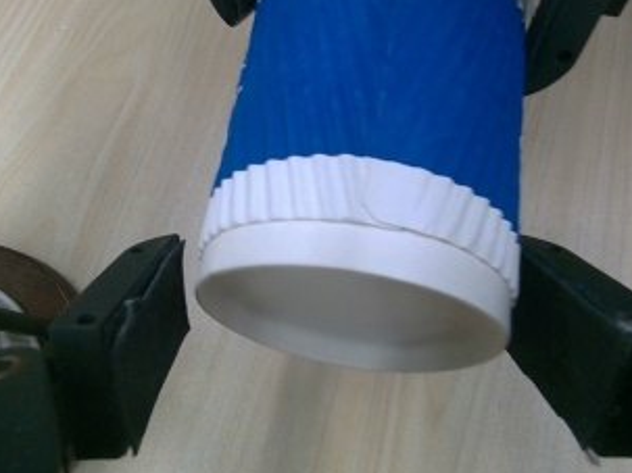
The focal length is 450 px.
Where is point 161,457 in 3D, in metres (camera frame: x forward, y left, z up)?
(0.158, 0.055, -0.078)

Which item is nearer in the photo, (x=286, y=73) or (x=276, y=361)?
(x=286, y=73)

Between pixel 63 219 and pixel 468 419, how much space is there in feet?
0.579

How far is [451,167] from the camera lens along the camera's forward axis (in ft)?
0.236

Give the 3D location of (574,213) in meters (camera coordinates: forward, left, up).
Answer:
(0.184, -0.103, 0.009)

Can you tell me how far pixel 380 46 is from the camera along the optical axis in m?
0.075

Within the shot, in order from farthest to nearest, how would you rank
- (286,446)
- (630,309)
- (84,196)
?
(84,196)
(286,446)
(630,309)

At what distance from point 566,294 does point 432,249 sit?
0.025 meters

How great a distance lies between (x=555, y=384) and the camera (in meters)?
0.075

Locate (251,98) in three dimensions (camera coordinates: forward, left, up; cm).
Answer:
(8.2, 1.2, 2.5)

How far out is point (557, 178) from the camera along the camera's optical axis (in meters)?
0.189

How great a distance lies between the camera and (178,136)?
197mm

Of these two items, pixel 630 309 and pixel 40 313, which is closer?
pixel 630 309

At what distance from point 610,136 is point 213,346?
0.185 meters

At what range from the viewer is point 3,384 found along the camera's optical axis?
0.059 m

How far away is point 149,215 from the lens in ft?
0.608

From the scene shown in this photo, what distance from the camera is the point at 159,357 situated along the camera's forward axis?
3.24 inches

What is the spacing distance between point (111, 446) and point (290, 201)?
0.047 metres

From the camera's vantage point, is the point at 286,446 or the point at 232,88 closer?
the point at 286,446

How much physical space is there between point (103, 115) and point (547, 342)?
0.648ft

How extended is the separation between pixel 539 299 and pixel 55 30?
0.245 metres

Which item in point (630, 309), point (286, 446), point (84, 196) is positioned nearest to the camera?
point (630, 309)

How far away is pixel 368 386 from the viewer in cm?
16.5
